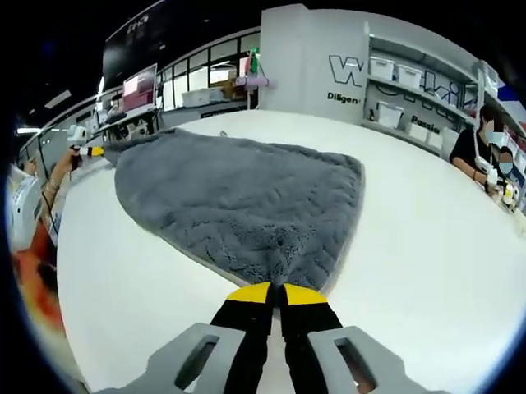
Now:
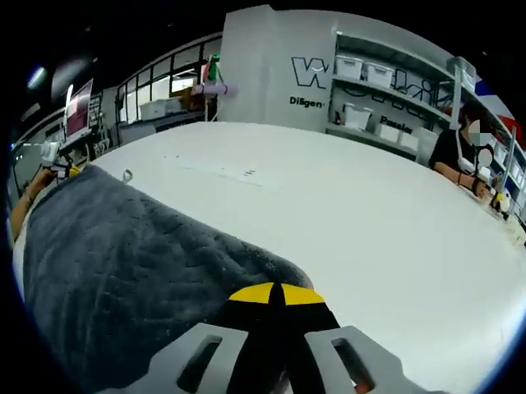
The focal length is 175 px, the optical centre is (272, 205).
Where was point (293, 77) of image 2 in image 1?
[330, 74]
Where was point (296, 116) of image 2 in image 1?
[334, 111]
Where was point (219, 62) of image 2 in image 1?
[258, 56]
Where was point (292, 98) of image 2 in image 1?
[329, 94]
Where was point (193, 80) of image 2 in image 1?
[229, 71]
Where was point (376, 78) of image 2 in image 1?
[406, 79]
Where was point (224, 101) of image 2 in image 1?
[265, 93]
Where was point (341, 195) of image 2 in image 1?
[374, 159]
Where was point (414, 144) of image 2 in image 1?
[439, 143]
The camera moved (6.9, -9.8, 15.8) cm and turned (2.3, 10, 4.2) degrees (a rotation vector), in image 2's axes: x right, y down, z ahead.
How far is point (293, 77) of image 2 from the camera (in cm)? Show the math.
Same point in image 1: (330, 74)
Lens distortion: too large to triangulate
Estimated depth: about 192.1 cm
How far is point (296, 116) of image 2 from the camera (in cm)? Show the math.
Same point in image 1: (334, 111)
Lens distortion: too large to triangulate
Estimated depth: about 221.6 cm
